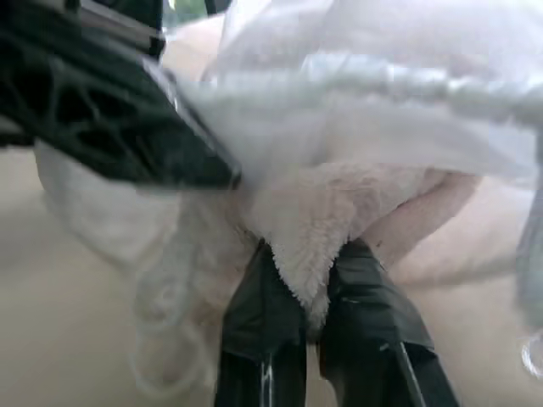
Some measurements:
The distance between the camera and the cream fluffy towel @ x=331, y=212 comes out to 7 cm.
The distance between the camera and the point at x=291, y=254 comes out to 6 cm.
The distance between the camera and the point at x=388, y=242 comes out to 9 cm.
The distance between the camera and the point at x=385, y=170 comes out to 7 cm.
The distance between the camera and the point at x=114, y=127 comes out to 8 cm.
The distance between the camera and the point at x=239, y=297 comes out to 6 cm.
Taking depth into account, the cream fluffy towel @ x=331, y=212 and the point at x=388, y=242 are 3 cm apart.
